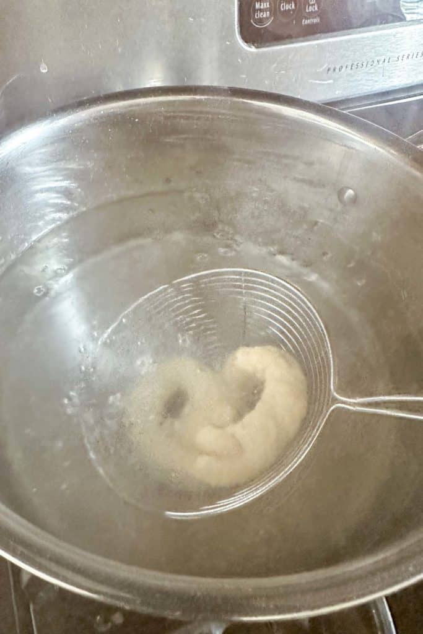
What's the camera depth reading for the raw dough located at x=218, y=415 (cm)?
50.8
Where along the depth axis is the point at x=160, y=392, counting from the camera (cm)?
51.8
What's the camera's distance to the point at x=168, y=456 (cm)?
49.0
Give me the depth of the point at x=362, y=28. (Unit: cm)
53.6
